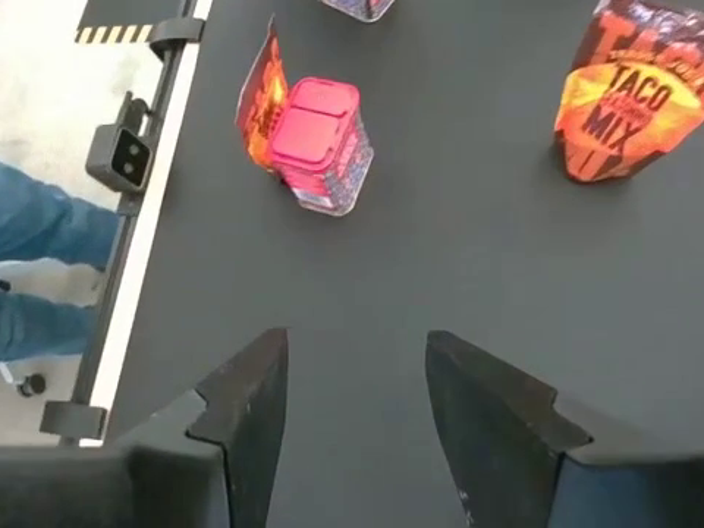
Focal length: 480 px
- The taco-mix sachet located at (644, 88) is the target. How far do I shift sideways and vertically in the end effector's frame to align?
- 7 inches to the right, then 2 inches up.
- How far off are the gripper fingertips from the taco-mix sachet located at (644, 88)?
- 11 inches.
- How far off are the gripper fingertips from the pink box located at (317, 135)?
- 9 inches.
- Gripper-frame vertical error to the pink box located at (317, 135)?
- 1 inch up.
